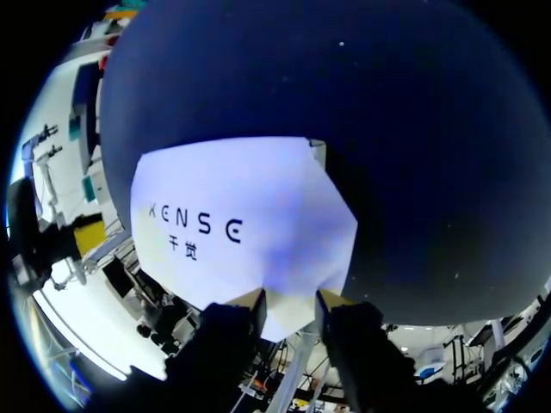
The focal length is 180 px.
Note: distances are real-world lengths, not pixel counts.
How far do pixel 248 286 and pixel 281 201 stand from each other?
7.3 centimetres

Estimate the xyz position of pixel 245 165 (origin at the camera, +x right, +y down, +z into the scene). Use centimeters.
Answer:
(-2.8, -3.6, 11.2)

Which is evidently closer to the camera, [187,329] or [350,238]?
[350,238]

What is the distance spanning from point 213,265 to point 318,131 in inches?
5.34

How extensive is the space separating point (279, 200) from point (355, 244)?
3.19 inches

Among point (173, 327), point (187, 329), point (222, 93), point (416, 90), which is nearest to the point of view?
point (416, 90)

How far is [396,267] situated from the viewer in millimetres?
141

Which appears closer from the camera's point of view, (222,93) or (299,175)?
(299,175)

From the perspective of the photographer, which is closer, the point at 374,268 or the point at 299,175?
the point at 299,175

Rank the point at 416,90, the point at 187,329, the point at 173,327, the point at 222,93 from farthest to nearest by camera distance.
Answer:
1. the point at 187,329
2. the point at 173,327
3. the point at 222,93
4. the point at 416,90

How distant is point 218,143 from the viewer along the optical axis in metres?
0.118

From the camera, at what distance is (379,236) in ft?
0.446

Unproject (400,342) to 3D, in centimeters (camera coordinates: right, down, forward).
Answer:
(120.7, 130.9, 131.4)

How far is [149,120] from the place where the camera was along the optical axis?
175mm

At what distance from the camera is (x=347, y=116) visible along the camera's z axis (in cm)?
10.5

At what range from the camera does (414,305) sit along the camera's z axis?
15.1 centimetres

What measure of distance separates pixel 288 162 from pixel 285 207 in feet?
0.092

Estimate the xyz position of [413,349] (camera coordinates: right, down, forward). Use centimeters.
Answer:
(148.6, 152.8, 131.8)

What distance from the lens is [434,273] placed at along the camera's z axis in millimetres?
127

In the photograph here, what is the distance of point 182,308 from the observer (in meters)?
2.371

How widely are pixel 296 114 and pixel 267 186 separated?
0.061m

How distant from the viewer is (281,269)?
123mm

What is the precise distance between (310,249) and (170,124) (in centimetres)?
21.5
